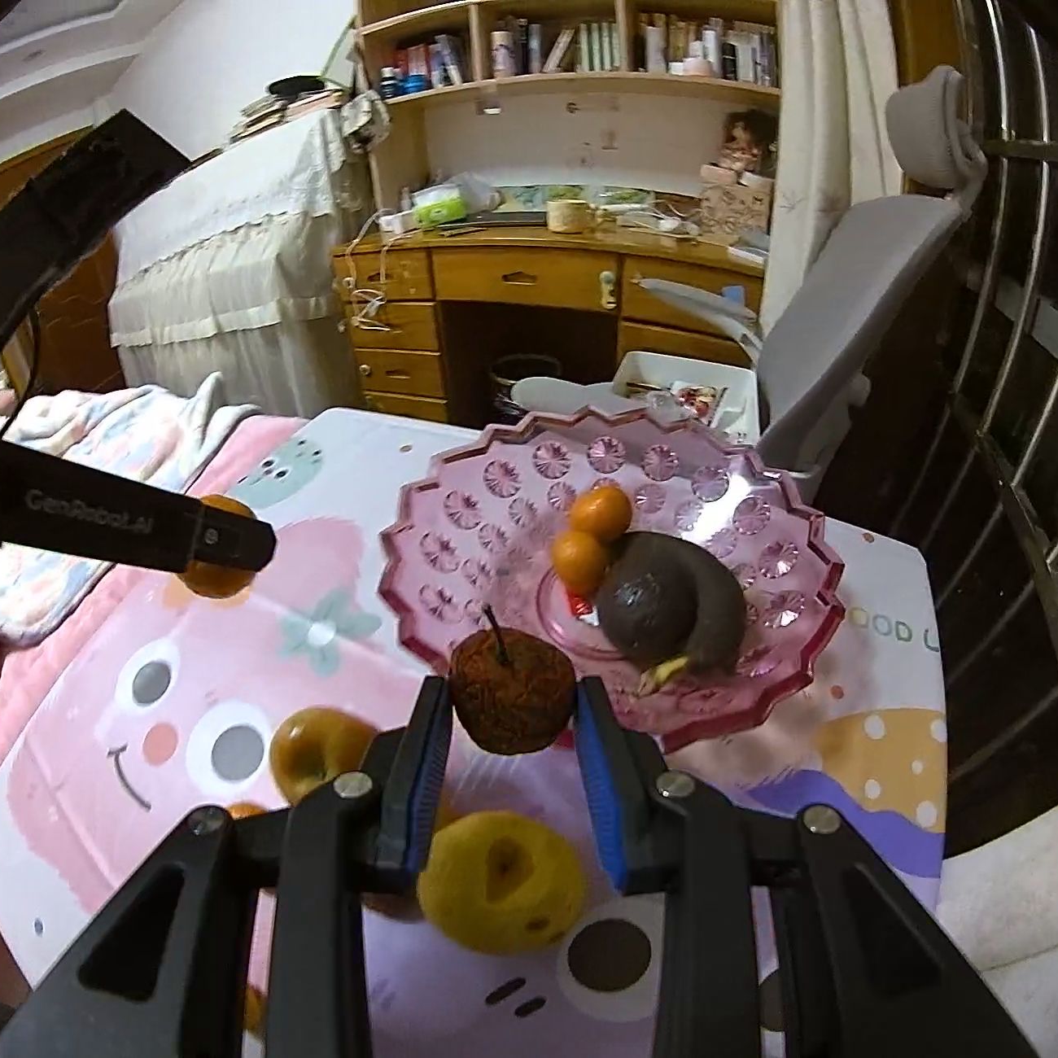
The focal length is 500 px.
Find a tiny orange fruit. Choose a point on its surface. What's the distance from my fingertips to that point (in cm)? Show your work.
Where the fingertips would meet: pixel (516, 697), depth: about 12.9 cm
Tiny orange fruit: pixel (601, 512), depth: about 32.6 cm
Ahead = object depth - fingertip depth = 32.6 - 12.9 = 19.7 cm
Right of the fingertips: about 5.8 cm
Down from the fingertips: about -6.8 cm
Distance = sqrt(ahead^2 + right^2 + down^2) = sqrt(19.7^2 + 5.8^2 + (-6.8)^2) = 21.6 cm
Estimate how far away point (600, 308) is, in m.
1.016
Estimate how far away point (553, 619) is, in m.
0.320
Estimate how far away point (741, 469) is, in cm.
32.8
